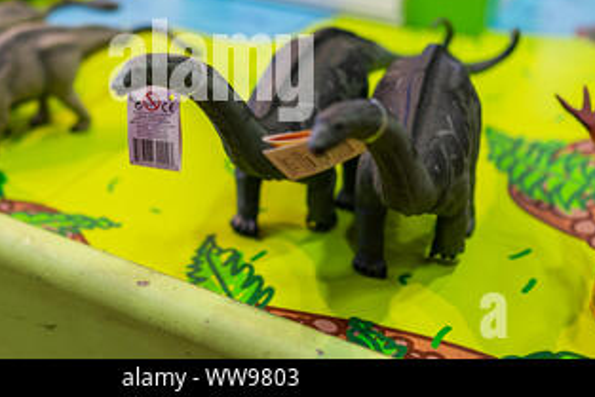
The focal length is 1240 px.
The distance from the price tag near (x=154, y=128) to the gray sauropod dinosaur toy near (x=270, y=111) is 8 cm.
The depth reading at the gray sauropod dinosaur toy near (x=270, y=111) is 77 cm.
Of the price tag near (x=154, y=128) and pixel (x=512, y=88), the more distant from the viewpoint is pixel (x=512, y=88).
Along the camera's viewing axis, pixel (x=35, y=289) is 76 cm out.
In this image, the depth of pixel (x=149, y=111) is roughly 72 cm.
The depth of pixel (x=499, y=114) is 98 cm.
